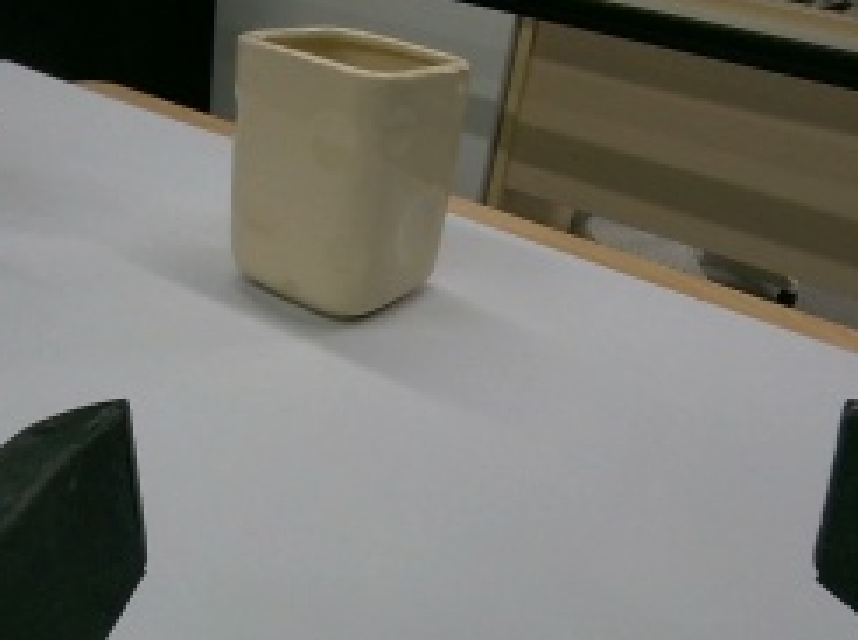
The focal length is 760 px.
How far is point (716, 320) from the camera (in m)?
0.404
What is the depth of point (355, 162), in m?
0.293
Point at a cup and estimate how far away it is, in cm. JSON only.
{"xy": [348, 169], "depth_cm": 29.5}
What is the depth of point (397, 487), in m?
0.248
